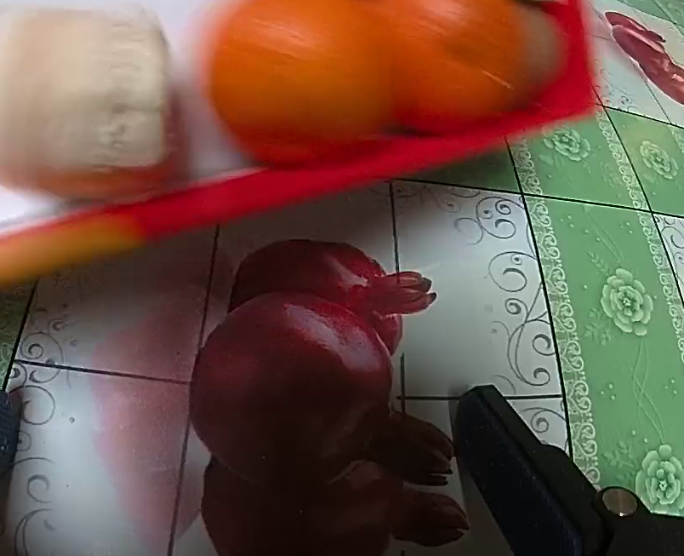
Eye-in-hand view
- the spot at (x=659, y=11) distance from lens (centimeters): 29.6
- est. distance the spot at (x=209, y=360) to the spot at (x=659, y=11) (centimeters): 38.4
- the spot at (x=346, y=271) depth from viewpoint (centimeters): 13.4
